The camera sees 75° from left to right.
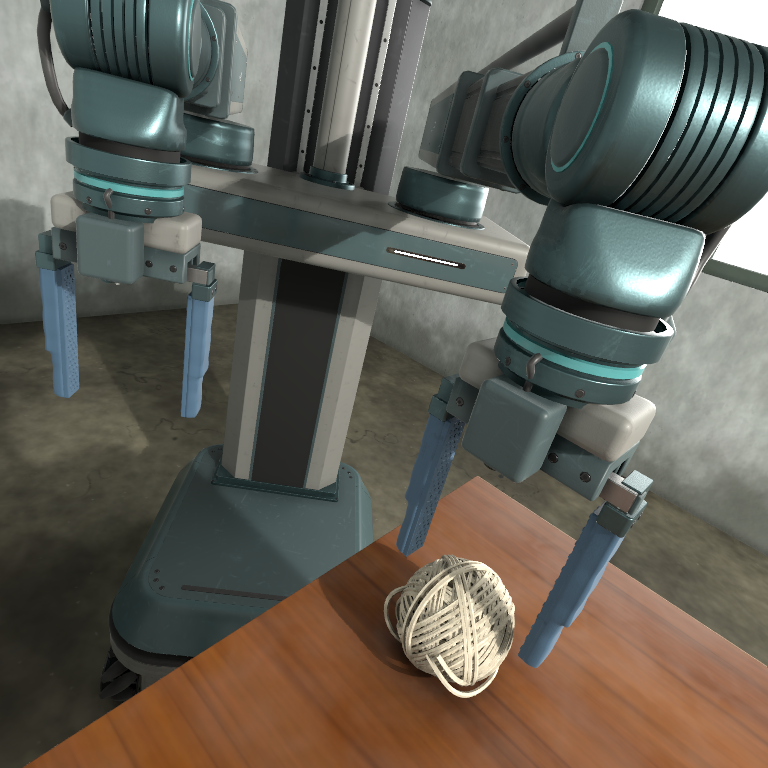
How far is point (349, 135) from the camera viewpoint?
761 millimetres

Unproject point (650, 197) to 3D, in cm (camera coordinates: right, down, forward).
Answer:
(9.3, -6.5, 17.4)

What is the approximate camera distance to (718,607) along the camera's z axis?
151.1cm

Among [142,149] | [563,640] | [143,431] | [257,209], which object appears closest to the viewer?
[142,149]

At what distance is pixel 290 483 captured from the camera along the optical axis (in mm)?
1126

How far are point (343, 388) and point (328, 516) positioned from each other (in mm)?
292

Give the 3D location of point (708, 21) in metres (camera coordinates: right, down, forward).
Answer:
(1.094, -1.222, 1.682)

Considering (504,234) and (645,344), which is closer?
(645,344)

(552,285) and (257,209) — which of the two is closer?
(552,285)

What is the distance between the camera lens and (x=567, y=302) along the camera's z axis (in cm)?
19.3

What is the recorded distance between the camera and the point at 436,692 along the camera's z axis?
0.291 metres

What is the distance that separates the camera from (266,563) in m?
0.946

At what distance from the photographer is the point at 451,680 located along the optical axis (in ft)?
0.906

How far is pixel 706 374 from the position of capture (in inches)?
71.89

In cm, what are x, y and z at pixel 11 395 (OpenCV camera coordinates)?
(-122.3, 3.8, 163.8)

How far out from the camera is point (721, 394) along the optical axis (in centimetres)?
180.8

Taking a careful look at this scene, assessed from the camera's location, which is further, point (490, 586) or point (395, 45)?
point (395, 45)

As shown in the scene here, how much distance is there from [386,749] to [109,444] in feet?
5.028

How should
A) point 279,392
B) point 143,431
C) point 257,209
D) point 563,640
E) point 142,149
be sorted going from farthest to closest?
point 143,431 → point 279,392 → point 257,209 → point 563,640 → point 142,149

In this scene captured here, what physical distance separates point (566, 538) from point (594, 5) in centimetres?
38.8

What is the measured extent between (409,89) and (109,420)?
1.388 m

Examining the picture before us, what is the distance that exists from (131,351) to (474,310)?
1538 mm

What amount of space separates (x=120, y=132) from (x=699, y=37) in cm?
27.6
